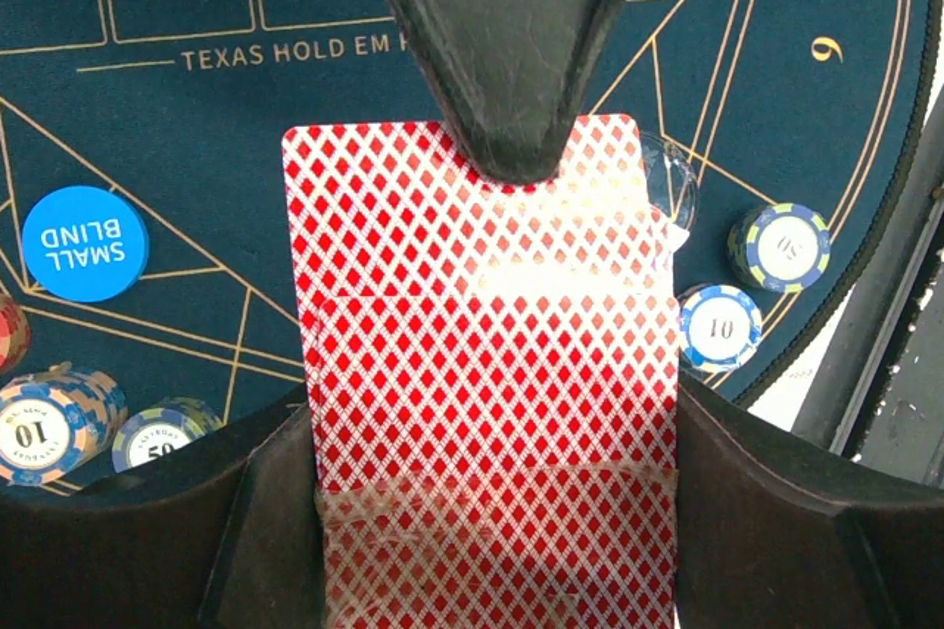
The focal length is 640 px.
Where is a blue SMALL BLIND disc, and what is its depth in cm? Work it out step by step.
Position in the image: (84, 242)
Edges: (22, 244), (148, 244)
Size in pixels = 148 - 22 = 126 px
Actual size ~ 5.2 cm
Distance = focal length * actual size / size in pixels = 640 * 5.2 / 126 = 26.4 cm
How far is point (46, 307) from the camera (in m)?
0.275
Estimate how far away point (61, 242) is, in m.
0.269
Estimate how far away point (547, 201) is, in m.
0.107
